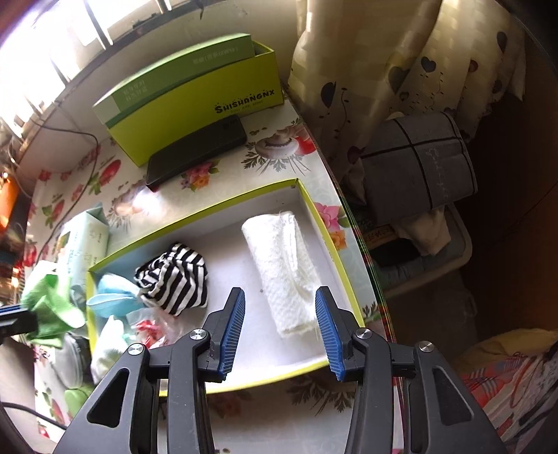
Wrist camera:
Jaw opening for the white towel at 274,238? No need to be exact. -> 0.04 meters
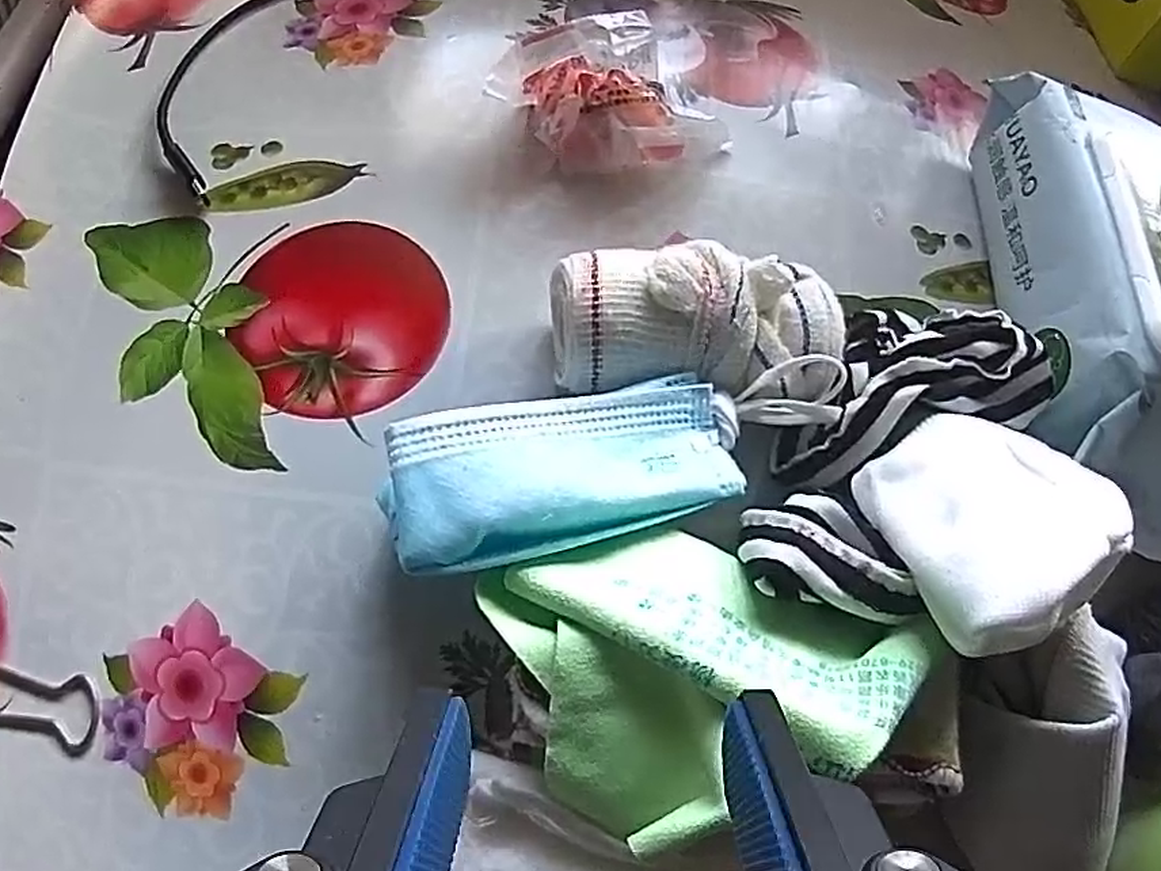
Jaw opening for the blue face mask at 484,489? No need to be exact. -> 0.03 meters
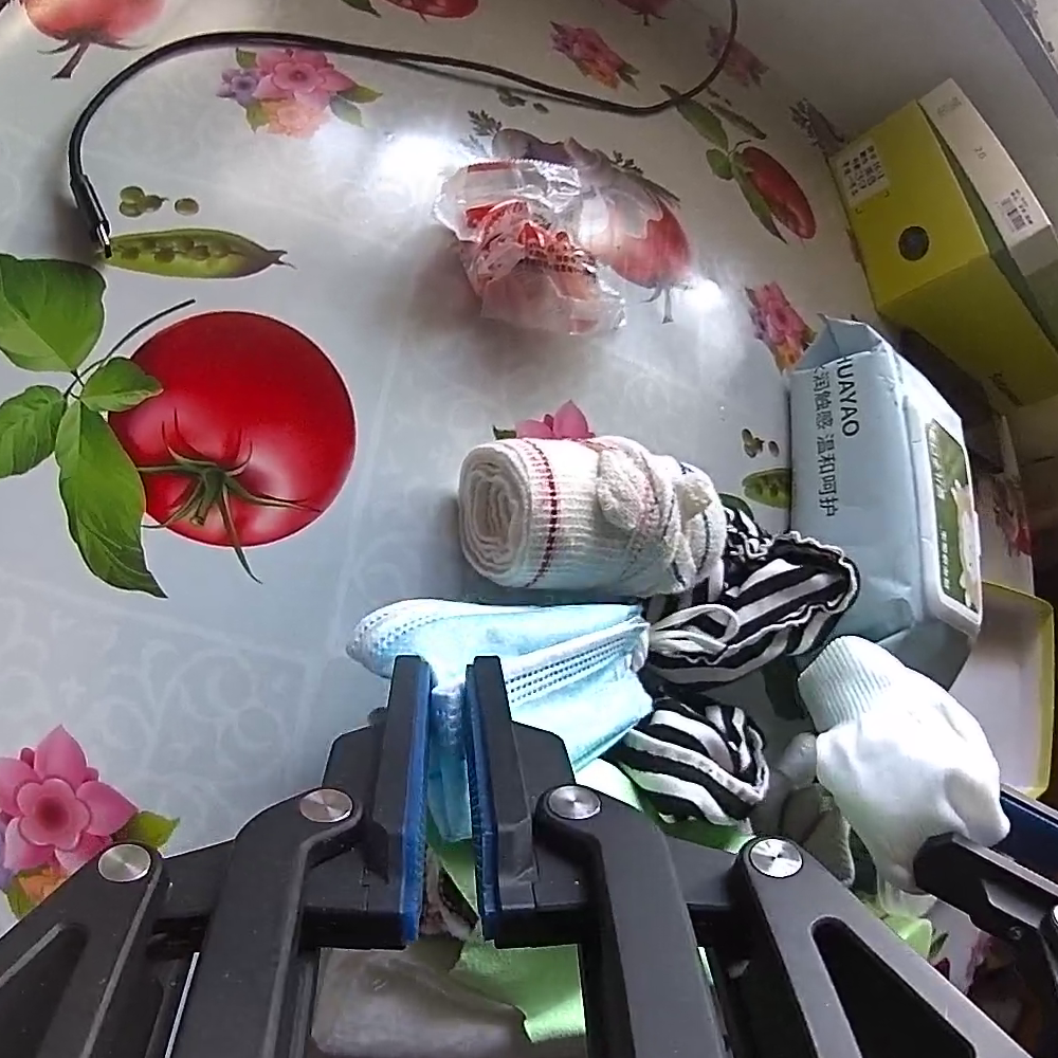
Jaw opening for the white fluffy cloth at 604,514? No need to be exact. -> 0.04 meters
